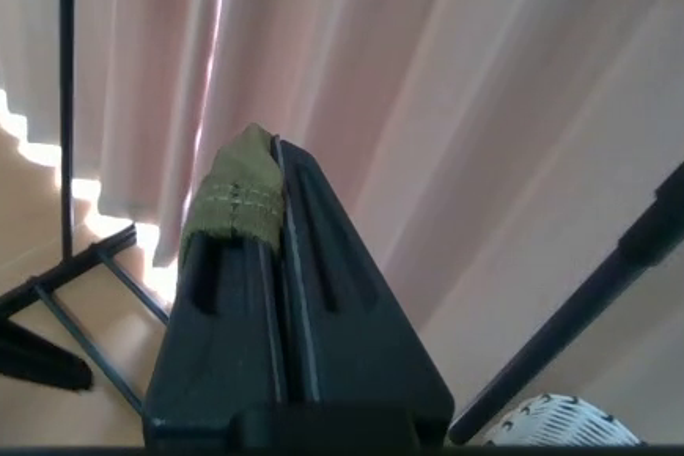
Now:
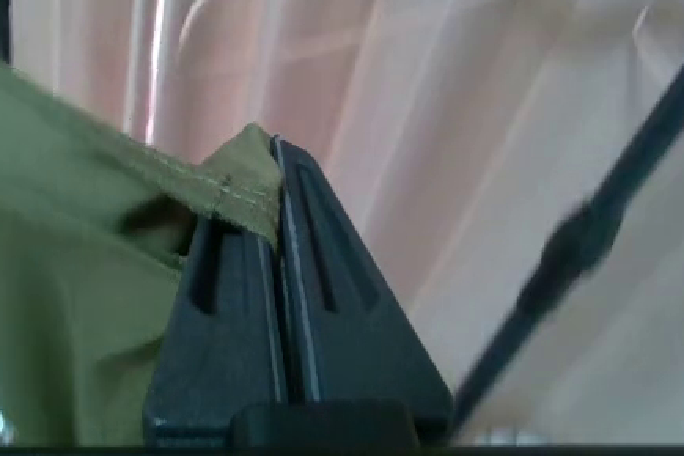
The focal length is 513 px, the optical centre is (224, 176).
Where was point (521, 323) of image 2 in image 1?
[616, 272]
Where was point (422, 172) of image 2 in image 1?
[503, 117]
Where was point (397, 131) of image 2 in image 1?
[479, 71]
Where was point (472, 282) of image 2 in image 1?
[546, 237]
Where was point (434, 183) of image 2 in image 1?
[516, 129]
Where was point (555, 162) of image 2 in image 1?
[661, 109]
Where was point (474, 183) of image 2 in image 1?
[561, 130]
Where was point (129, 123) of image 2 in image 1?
[190, 58]
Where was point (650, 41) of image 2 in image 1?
out of view
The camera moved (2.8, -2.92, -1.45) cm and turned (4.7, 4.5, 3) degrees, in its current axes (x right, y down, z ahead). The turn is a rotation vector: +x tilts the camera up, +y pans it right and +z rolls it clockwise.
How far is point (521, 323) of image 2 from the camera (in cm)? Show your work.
Match in image 1: (616, 272)
Lens distortion: too large to triangulate
Estimated depth ~ 37.3 cm
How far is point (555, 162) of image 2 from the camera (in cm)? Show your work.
Match in image 1: (661, 109)
Lens distortion: too large to triangulate
Estimated depth ~ 53.5 cm
